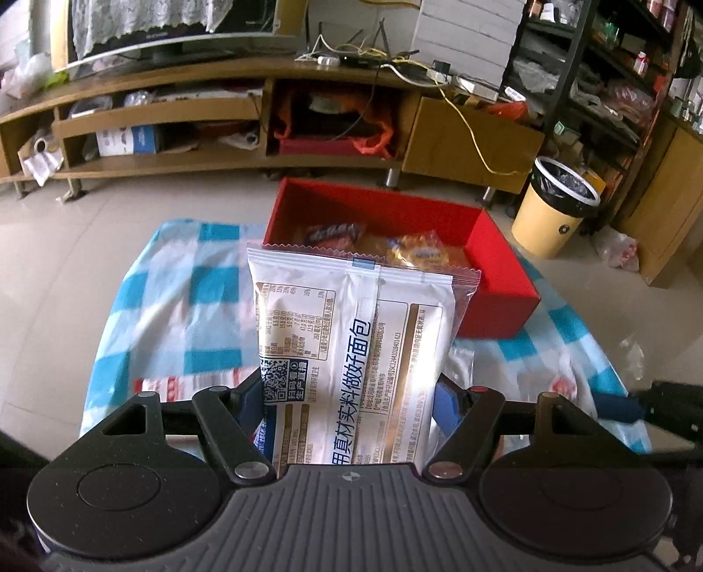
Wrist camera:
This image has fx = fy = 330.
The white bread packet near (356,330) and the blue-and-white checked cloth near (189,291) are 10in apart.
Between the white bread packet near (356,330) and the long wooden TV stand near (220,115), the more distant from the lens is the long wooden TV stand.
Pixel (628,309) and the red box near (501,273) sit about 39in from each other.
Between the yellow bin near (554,207) and the blue-and-white checked cloth near (189,291), the more distant from the lens is the yellow bin.
Of the two, the red box near (501,273) and pixel (390,443), the one nearest the camera is pixel (390,443).
The distance from the camera to pixel (628,309) exceeds that to pixel (298,191) by 19in.
From the look of it, pixel (470,452) is 3in from the camera.
